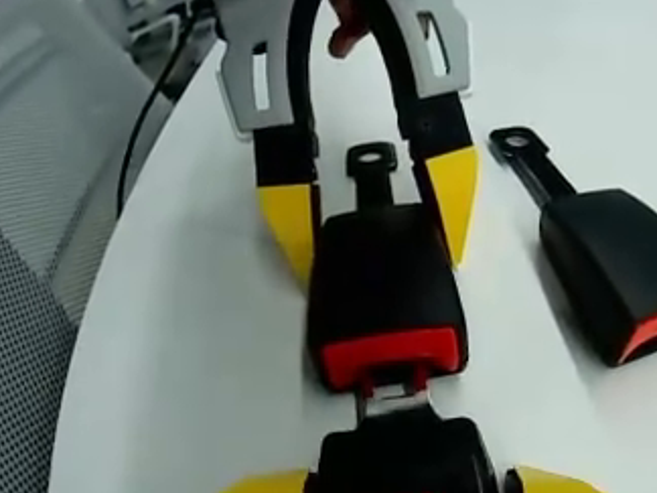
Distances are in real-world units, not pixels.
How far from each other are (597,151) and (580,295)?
0.402 feet

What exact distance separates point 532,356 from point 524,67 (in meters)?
0.264

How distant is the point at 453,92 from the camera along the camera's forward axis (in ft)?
0.516

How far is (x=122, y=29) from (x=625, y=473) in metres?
2.672

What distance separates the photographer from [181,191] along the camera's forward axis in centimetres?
25.5

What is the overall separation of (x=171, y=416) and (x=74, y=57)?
0.318 metres

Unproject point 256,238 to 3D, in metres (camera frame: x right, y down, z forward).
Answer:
(-0.035, -0.004, 0.206)

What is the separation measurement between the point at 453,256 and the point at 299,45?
4.13 inches

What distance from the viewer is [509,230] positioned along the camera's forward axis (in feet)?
0.581

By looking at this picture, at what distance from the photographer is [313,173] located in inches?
6.55

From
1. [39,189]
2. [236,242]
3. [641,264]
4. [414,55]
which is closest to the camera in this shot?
[641,264]

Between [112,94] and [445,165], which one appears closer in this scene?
[445,165]

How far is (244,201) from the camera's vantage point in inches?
9.10

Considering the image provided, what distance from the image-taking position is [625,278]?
11.6cm

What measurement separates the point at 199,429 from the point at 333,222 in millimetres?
94

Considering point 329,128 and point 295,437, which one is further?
point 329,128

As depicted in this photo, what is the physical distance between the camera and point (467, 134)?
0.520 ft

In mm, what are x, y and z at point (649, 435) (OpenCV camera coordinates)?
(102, 60, 100)

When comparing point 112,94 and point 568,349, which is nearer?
point 568,349

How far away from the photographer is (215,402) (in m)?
0.147

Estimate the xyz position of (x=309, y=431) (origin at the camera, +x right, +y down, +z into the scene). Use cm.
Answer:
(-0.8, 6.0, 13.2)

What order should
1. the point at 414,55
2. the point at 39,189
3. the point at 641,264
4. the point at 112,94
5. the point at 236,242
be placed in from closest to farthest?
the point at 641,264 → the point at 414,55 → the point at 236,242 → the point at 39,189 → the point at 112,94

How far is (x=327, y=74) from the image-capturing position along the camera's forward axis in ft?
1.123
